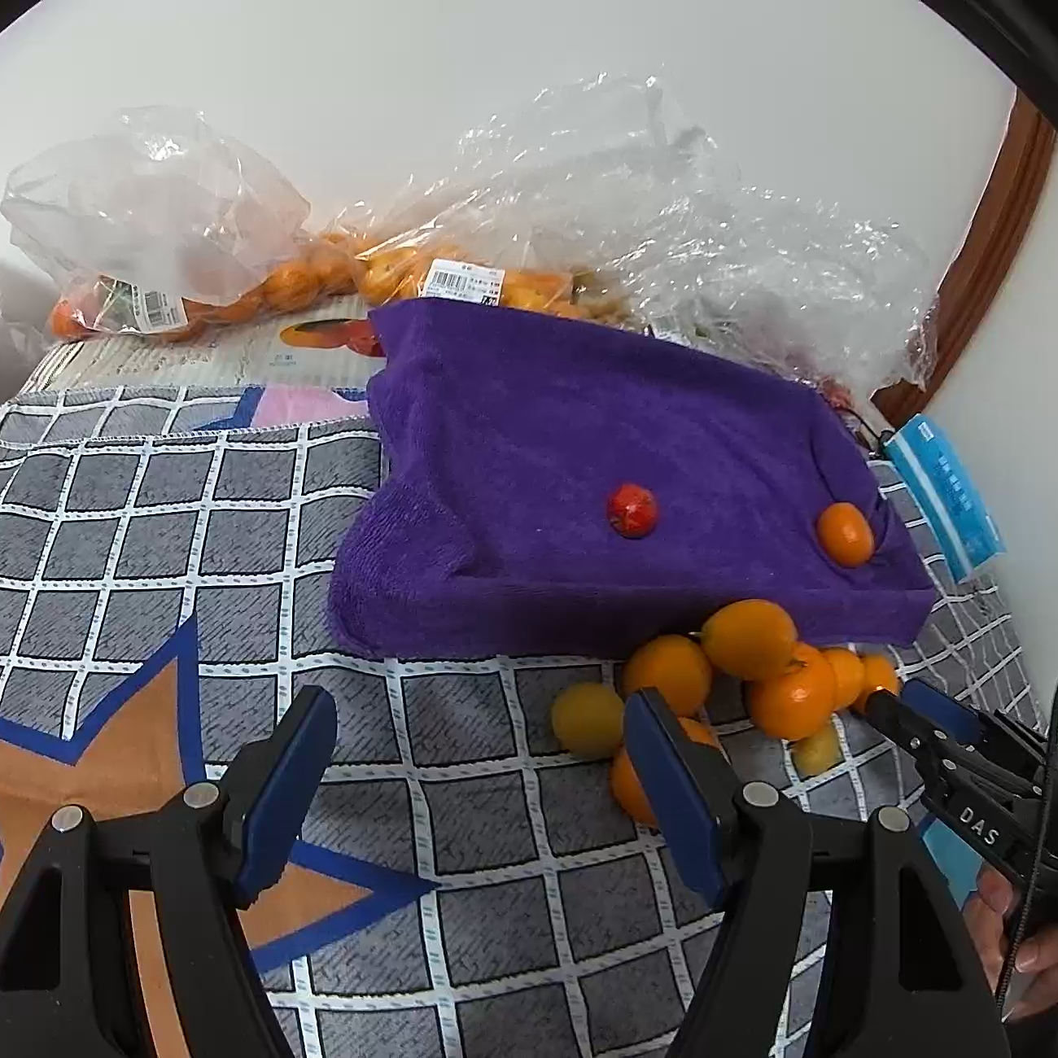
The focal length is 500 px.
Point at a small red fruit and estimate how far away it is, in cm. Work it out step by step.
Pixel: (631, 509)
Opposite edges: (632, 483), (632, 538)
Size in pixels = 538 − 483 = 55 px
Actual size ≈ 2.5 cm
Depth = focal length × actual size ÷ size in pixels = 500 × 2.5 ÷ 55 = 22.7 cm
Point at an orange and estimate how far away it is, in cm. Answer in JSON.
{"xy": [748, 640], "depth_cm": 16.4}
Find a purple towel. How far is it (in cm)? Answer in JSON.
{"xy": [513, 420], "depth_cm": 26.4}
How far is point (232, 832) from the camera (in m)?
0.065
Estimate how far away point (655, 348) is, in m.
0.307
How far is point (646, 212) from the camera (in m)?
0.299
